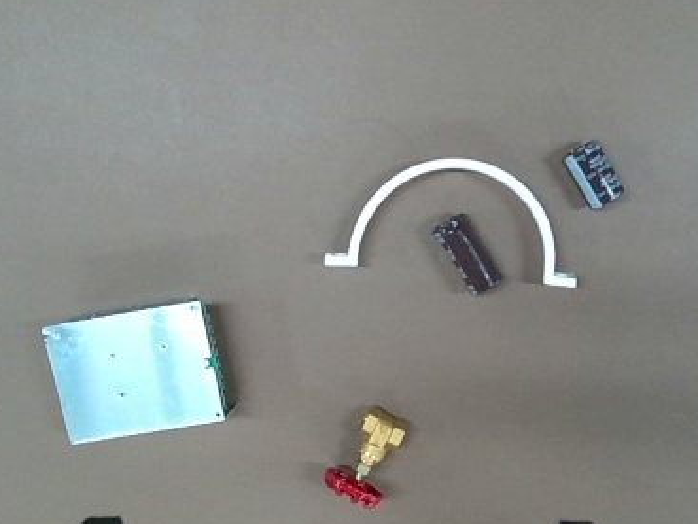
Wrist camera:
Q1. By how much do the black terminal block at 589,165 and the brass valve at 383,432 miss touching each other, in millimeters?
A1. 228 mm

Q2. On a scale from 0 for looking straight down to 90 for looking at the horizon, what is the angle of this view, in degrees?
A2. 8°

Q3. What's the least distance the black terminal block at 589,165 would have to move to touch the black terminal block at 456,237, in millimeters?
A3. 83 mm

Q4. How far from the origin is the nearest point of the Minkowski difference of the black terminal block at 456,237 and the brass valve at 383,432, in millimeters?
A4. 122 mm

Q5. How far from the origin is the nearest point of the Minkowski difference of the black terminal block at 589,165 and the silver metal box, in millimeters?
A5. 297 mm

